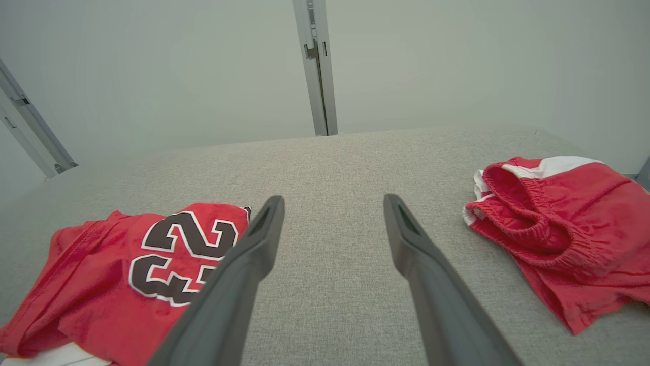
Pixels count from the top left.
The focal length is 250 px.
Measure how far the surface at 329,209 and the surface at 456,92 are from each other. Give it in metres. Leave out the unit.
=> 0.597
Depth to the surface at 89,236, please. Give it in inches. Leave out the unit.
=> 10.1
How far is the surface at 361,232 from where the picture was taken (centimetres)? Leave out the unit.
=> 26.9
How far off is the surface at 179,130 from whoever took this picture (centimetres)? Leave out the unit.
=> 84.9
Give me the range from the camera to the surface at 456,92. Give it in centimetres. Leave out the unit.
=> 69.0
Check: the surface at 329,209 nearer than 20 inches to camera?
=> Yes.
